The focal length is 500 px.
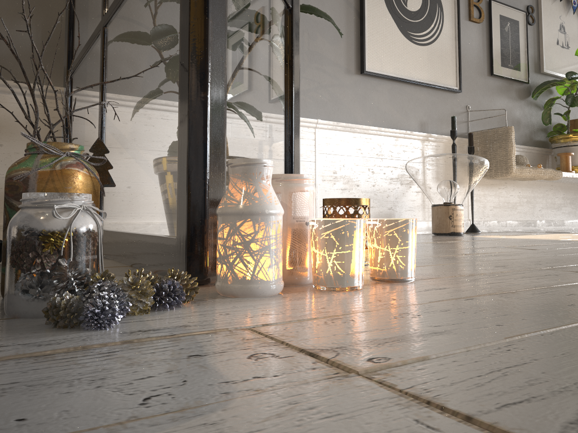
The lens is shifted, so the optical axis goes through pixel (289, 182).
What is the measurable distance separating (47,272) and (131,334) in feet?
0.44

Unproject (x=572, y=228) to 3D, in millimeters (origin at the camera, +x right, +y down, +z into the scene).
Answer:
(2133, 348, 3755)

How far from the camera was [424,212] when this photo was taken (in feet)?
9.70

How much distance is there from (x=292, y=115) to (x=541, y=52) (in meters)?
3.13

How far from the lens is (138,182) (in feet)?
3.40

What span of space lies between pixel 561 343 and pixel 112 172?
107 centimetres

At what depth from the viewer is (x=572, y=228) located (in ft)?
12.3

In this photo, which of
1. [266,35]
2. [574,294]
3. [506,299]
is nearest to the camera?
[506,299]

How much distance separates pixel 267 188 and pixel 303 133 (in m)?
1.89

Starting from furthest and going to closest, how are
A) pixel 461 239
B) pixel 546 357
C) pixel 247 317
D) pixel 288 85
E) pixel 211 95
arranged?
pixel 461 239 > pixel 288 85 > pixel 211 95 > pixel 247 317 > pixel 546 357

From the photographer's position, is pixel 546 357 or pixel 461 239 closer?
pixel 546 357

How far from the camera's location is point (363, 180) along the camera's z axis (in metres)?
2.72

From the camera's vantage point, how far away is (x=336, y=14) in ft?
8.82

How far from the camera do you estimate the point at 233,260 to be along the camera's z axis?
629mm

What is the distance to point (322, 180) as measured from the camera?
8.43 feet

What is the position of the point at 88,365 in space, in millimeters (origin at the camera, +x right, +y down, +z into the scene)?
(-137, 125, 341)

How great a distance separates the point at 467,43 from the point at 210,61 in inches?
115

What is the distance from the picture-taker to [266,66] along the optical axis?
1092 millimetres

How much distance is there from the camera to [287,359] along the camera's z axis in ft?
1.18

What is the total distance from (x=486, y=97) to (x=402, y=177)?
3.20 ft

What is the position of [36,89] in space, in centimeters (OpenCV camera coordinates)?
(-94, -35, 187)

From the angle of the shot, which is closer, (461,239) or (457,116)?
(461,239)

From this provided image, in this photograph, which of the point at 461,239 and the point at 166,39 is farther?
the point at 461,239
